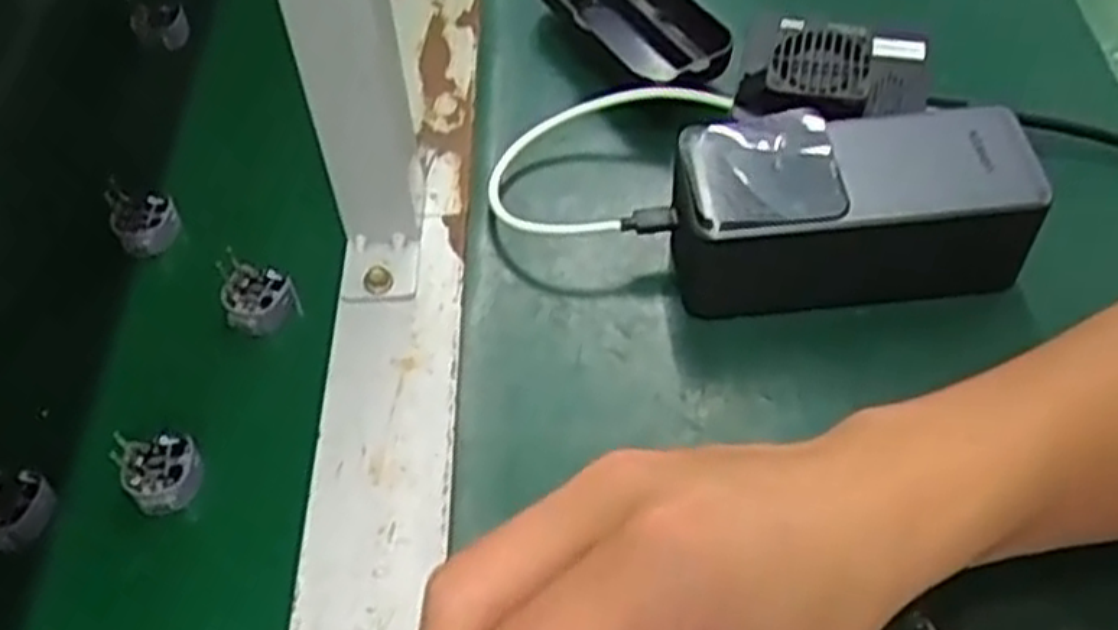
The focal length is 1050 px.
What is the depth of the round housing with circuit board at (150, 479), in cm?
37.8
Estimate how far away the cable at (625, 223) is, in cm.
44.5
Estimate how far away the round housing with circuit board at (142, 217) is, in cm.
45.3
